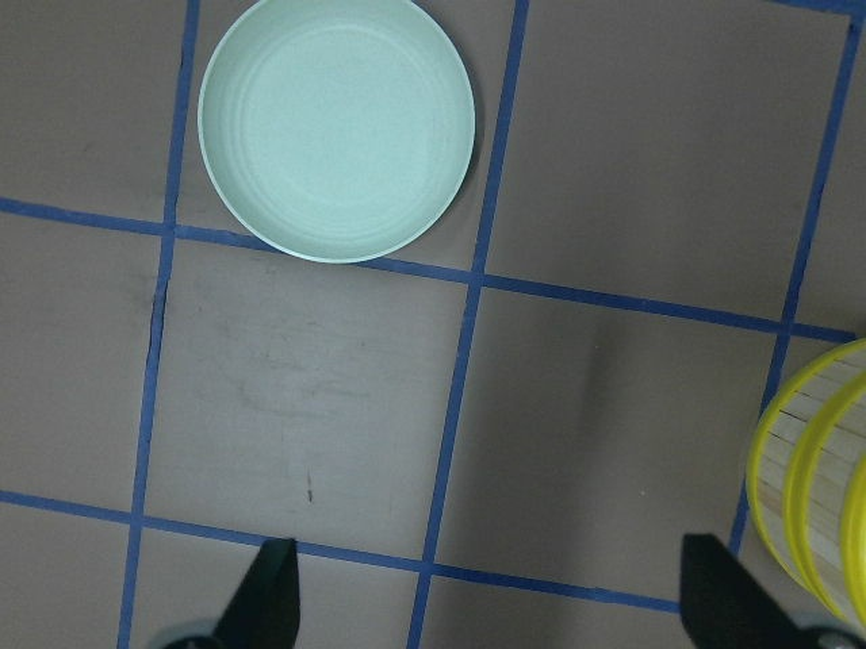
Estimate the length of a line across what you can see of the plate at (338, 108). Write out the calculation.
Physical size ≈ 20.1 cm
Opposite edges: (199, 131), (474, 131)
Apparent size = 474 − 199 = 275 px
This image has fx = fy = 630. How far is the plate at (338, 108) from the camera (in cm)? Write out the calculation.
Distance from the camera = focal length × physical size ÷ apparent size = 630 × 20.1 ÷ 275 = 46.0 cm
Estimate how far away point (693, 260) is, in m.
0.481
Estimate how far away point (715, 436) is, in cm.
49.6
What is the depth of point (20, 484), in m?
0.516
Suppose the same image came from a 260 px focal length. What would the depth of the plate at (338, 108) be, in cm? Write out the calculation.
Distance from the camera = focal length × physical size ÷ apparent size = 260 × 20.1 ÷ 275 = 19.0 cm
